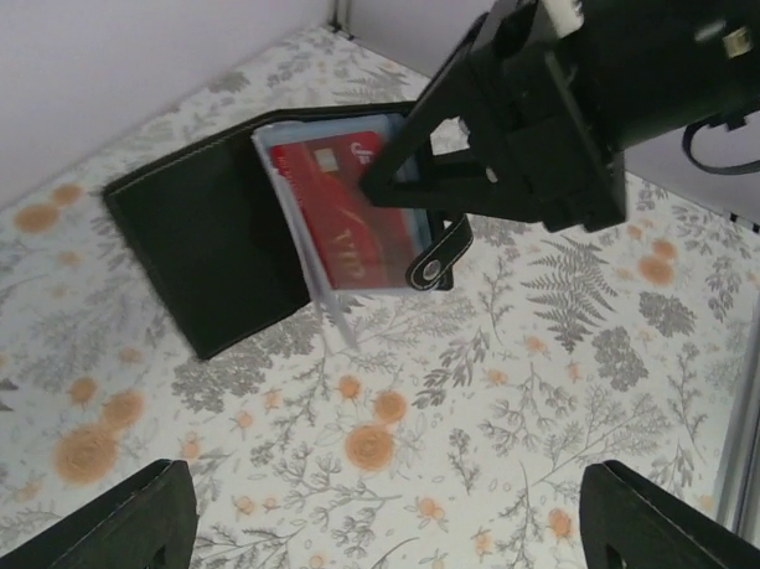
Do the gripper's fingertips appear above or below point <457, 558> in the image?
Above.
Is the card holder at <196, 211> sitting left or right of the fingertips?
Left.
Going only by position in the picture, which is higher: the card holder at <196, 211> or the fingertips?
The card holder at <196, 211>.
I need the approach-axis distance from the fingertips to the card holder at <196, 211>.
Approx. 7 inches.
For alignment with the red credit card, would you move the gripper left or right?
Left.
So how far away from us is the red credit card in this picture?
Approx. 11 inches.
